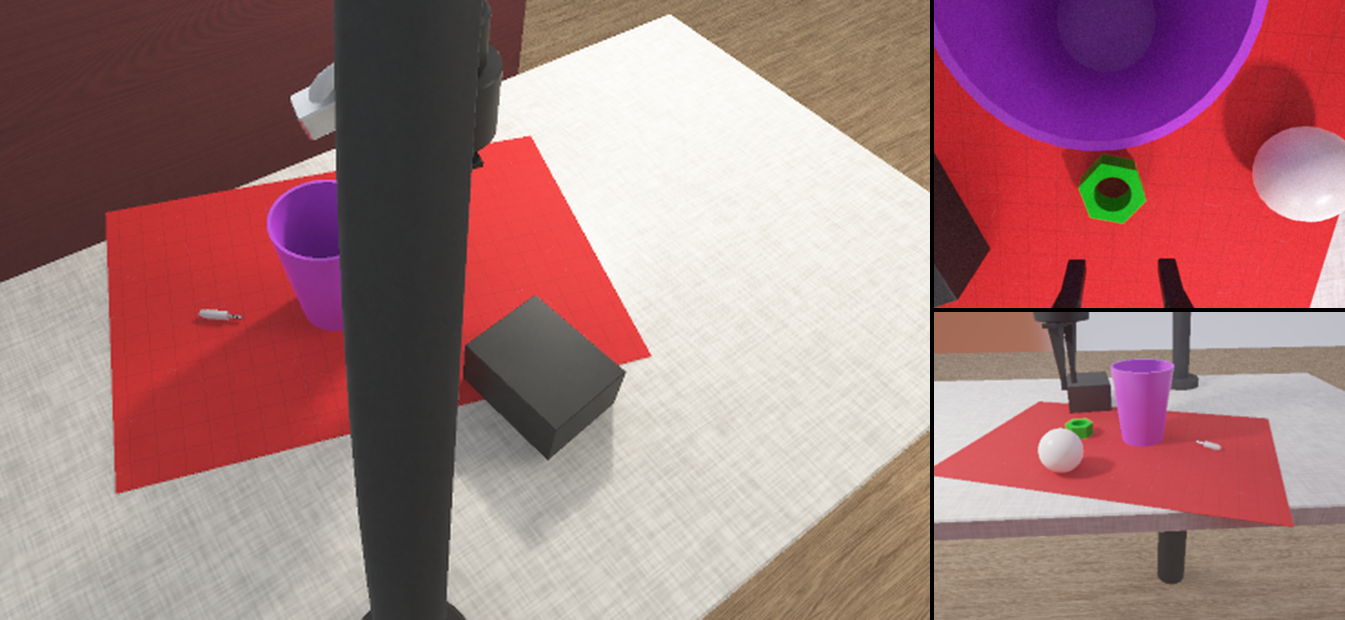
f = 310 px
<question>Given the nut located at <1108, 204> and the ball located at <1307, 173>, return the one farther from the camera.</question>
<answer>the nut</answer>
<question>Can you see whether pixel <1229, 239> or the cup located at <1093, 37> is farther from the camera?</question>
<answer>pixel <1229, 239></answer>
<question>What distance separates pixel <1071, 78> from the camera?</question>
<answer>about 152 millimeters</answer>
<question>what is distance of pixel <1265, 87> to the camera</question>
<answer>about 206 millimeters</answer>
